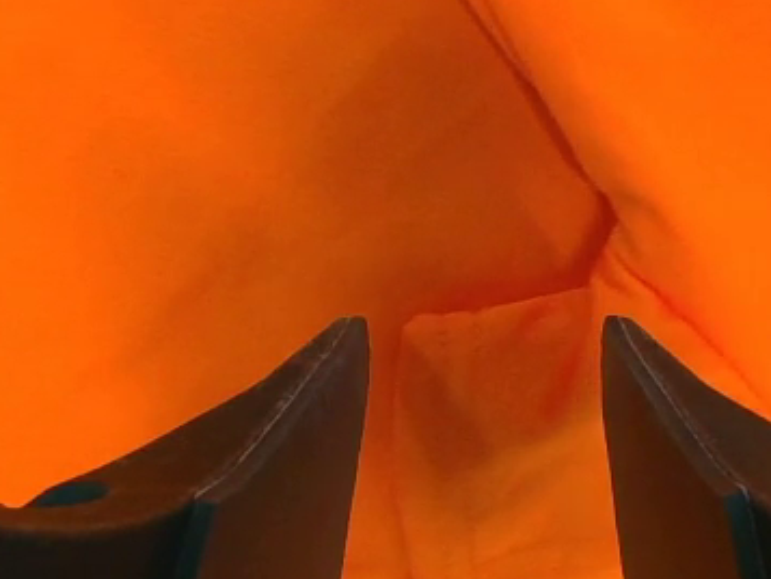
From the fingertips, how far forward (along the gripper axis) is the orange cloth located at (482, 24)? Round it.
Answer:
Something like 5cm.
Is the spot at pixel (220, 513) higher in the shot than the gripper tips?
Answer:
No.
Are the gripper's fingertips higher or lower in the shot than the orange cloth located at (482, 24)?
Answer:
In the shot, the gripper's fingertips appear lower than the orange cloth located at (482, 24).
